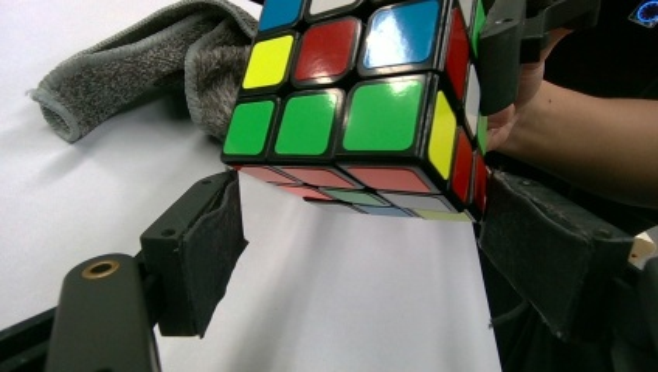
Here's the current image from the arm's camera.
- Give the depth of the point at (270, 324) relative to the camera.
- 14.4 centimeters
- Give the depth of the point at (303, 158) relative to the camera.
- 7.4 centimeters
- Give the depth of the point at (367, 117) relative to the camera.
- 6.9 centimeters
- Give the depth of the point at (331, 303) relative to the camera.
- 16.0 centimeters
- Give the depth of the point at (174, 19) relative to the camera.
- 18.8 centimeters
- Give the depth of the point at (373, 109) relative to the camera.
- 6.9 centimeters
